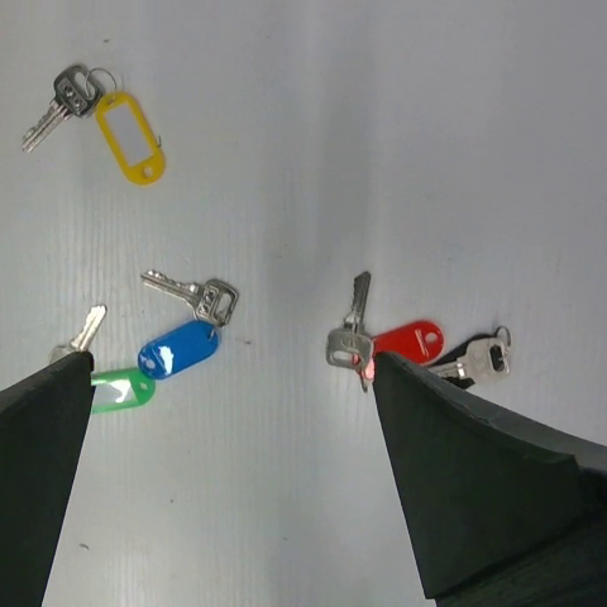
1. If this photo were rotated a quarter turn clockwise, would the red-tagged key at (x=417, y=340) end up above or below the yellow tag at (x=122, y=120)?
below
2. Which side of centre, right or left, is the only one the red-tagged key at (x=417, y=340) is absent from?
left
